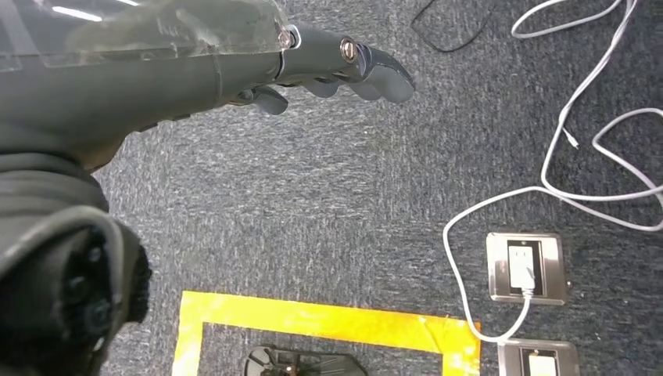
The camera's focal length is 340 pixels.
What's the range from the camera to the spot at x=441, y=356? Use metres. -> ~0.622 metres
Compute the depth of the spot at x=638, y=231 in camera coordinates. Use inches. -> ~22.9 inches
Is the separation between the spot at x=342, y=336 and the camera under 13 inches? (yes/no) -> No
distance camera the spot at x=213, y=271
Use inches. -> ~31.0 inches
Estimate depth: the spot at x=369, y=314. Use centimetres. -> ~67.1 centimetres
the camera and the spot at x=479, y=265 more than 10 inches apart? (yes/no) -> Yes
